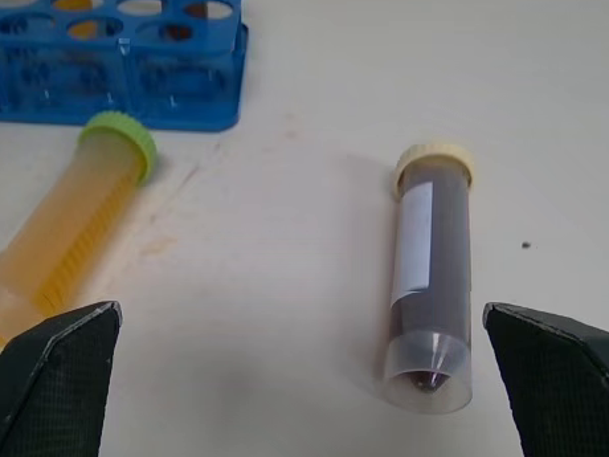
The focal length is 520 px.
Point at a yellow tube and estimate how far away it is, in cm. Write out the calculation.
Location: (31, 282)
Edge pixels: (27, 220), (92, 265)
Span in pixels = √((92 − 27)² + (265 − 220)²) = 79 px
Actual span ≈ 3.0 cm
Depth = focal length × actual span ÷ span in pixels = 520 × 3.0 ÷ 79 = 19.7 cm
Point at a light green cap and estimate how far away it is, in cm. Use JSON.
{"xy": [107, 121], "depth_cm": 23.3}
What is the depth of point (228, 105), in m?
0.292
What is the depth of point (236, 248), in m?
0.228
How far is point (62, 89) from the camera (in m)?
0.275
